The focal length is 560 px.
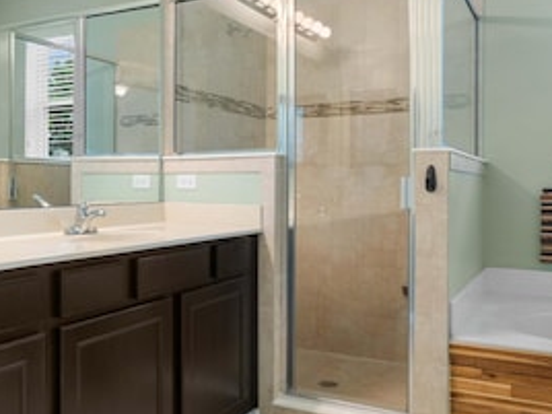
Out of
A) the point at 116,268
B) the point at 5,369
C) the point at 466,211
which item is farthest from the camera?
the point at 466,211

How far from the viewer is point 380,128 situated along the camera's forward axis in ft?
8.31

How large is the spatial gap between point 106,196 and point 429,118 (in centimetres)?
142

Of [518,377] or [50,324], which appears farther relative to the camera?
[518,377]

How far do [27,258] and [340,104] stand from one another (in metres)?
1.65

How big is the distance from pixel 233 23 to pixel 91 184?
1.09 m

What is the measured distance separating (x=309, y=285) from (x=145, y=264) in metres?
1.01

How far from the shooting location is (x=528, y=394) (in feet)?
6.82

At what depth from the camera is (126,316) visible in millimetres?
1789

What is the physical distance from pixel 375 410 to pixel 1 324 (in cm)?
157

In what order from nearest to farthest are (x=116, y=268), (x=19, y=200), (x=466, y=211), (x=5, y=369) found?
(x=5, y=369) → (x=116, y=268) → (x=19, y=200) → (x=466, y=211)

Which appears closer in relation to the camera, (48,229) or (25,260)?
(25,260)

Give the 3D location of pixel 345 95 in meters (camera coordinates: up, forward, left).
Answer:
(0.54, 2.65, -0.33)

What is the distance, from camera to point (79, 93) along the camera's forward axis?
2285 millimetres

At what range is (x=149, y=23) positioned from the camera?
2.62 m

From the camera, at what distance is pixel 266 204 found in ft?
8.24

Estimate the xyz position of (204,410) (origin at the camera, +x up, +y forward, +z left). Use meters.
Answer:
(-0.77, 2.19, 0.27)

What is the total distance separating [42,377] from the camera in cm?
151

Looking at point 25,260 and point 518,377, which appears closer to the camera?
point 25,260

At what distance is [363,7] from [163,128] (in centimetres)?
111

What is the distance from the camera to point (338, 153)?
8.59 ft

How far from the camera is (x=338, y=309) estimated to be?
2.75 m

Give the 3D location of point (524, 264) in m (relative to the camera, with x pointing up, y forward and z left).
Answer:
(-0.30, 3.04, -1.35)
